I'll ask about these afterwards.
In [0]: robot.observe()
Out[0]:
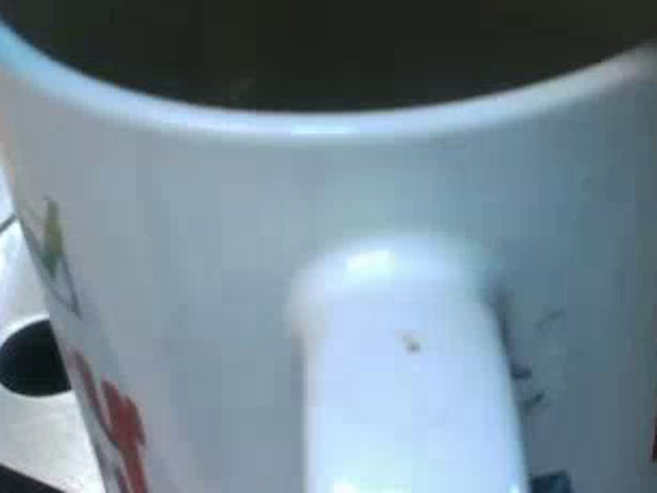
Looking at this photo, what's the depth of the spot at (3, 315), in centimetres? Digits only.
23.3
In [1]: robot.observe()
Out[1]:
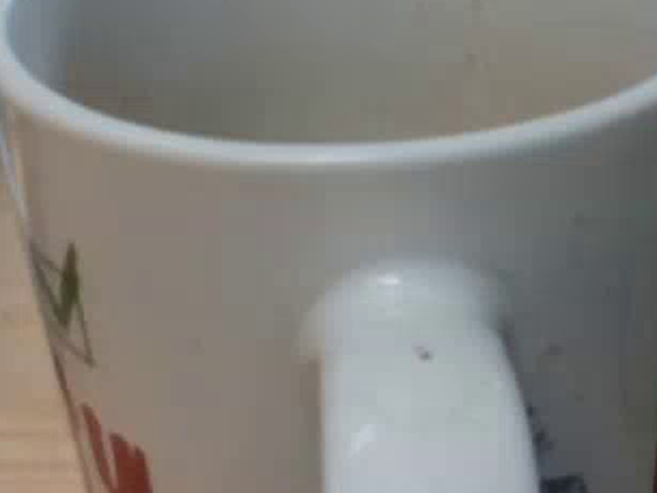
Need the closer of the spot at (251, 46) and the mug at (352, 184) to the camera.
mug at (352, 184)
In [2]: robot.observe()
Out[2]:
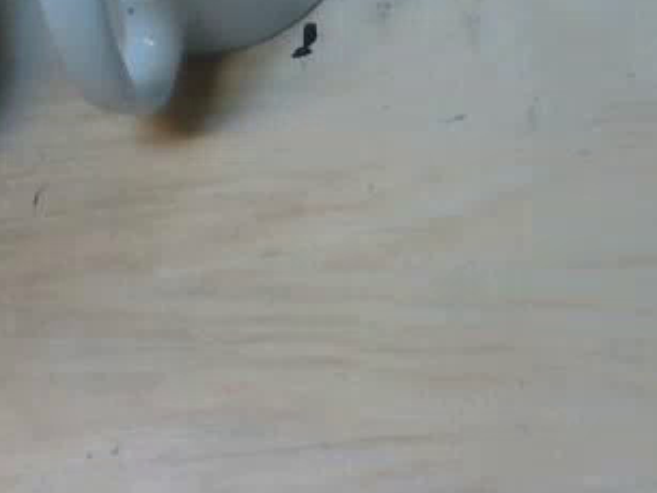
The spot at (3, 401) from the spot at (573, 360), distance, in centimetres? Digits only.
14.0
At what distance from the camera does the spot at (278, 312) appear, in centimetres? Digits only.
33.4
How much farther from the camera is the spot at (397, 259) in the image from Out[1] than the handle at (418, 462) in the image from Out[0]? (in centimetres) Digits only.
2.9
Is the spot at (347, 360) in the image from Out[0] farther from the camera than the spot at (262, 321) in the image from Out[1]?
no
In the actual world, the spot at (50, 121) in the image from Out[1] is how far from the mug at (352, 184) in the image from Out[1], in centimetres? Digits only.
3.2
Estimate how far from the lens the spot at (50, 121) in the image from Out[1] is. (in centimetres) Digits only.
13.1
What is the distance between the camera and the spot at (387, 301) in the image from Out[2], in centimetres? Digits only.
33.1
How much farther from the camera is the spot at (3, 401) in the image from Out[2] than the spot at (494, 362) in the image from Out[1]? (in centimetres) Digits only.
22.3
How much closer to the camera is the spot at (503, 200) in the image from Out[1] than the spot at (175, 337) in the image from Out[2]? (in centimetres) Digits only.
20.9
